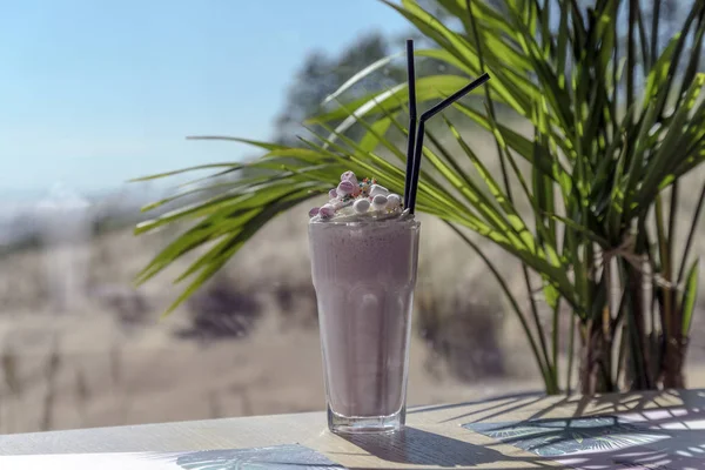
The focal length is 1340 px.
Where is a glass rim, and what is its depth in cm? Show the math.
Pixel: (368, 222)
Endpoints: (308, 223), (420, 221)
Apparent span = √((420 - 308)² + (223 - 221)²) = 112 px
Real span ≈ 8.4 cm
Distance = focal length · real span / apparent span = 1340 · 8.4 / 112 = 100.5 cm
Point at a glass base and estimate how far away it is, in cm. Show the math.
Pixel: (366, 423)
Endpoints: (328, 423), (403, 422)
Apparent span = √((403 - 328)² + (423 - 422)²) = 75 px
Real span ≈ 5.7 cm
Distance = focal length · real span / apparent span = 1340 · 5.7 / 75 = 101.8 cm
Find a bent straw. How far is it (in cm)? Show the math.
Pixel: (410, 119)
Endpoints: (408, 206), (411, 39)
Apparent span = √((411 - 408)² + (206 - 39)²) = 167 px
Real span ≈ 12.6 cm
Distance = focal length · real span / apparent span = 1340 · 12.6 / 167 = 101.1 cm
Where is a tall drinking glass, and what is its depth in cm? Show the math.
Pixel: (366, 319)
Endpoints: (363, 222), (366, 431)
Apparent span = √((366 - 363)² + (431 - 222)²) = 209 px
Real span ≈ 15.8 cm
Distance = focal length · real span / apparent span = 1340 · 15.8 / 209 = 101.3 cm
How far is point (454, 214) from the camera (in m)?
1.249
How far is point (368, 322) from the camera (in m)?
1.010
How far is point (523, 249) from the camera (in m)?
1.256
